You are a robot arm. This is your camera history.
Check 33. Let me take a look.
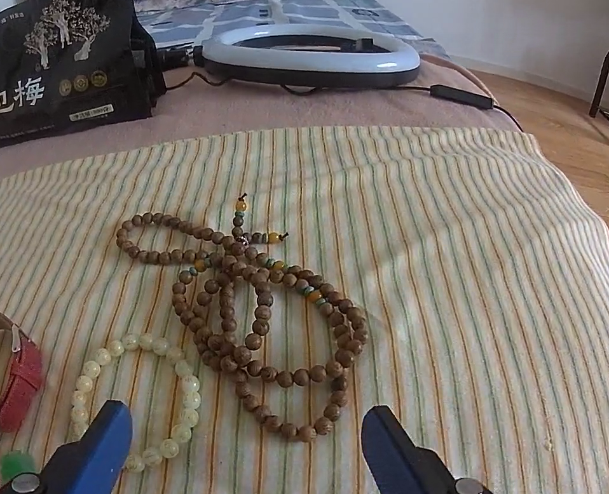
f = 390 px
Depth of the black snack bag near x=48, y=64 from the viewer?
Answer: 29.2 centimeters.
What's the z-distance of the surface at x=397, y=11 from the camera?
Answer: 136.2 centimeters.
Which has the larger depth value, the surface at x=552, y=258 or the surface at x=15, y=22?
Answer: The surface at x=15, y=22.
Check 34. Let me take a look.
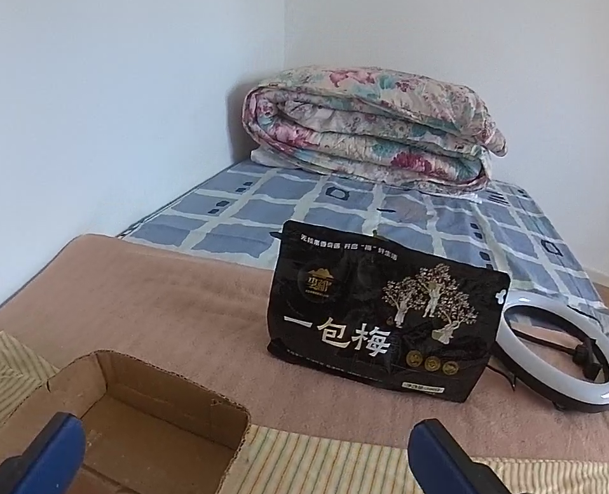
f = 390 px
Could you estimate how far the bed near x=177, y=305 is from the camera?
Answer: 48.4 centimeters.
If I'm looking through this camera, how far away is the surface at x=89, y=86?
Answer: 54.8 centimeters.
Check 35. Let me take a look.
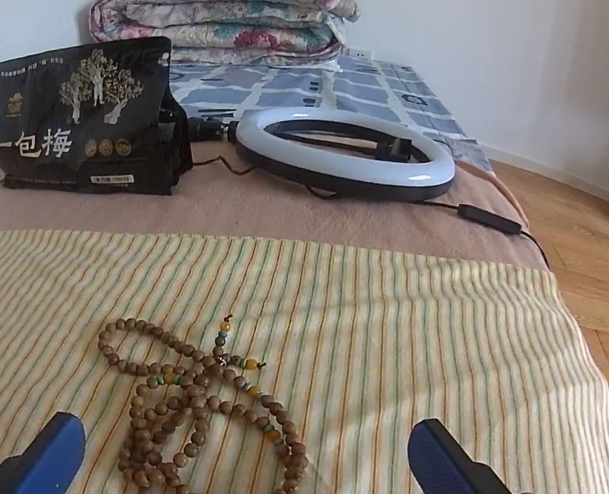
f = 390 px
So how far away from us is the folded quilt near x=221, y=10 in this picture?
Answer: 91.7 centimeters.
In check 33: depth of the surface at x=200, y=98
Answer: 36.0 centimeters.
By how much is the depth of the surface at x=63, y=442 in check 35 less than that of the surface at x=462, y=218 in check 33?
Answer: 14.5 centimeters.
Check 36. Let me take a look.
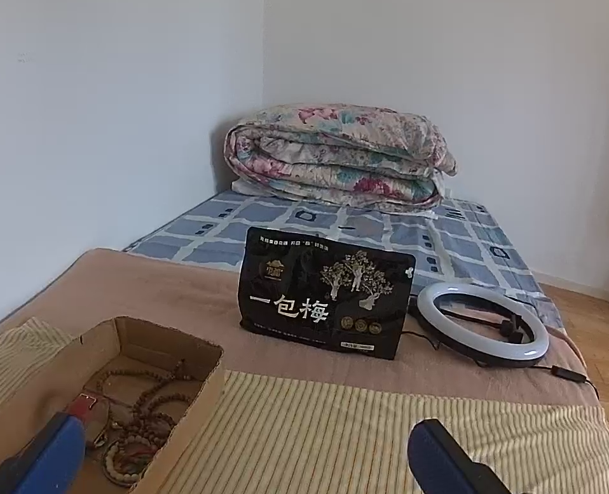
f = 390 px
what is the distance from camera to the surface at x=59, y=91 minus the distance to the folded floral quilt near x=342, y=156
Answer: -65.5 centimeters.
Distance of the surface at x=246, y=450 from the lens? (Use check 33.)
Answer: 13.1 centimeters.
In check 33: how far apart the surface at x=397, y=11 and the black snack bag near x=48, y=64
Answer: 147.3 centimeters.
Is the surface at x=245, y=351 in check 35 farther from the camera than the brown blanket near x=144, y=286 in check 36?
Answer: No.
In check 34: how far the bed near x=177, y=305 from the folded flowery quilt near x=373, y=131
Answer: 78.8 centimeters.
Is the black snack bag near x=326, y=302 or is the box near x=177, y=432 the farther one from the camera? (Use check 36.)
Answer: The black snack bag.
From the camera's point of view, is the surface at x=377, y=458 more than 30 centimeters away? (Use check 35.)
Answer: No.
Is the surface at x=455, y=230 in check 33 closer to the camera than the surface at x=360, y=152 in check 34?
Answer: Yes.
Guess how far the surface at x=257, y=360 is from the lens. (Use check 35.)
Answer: 20.3 centimeters.
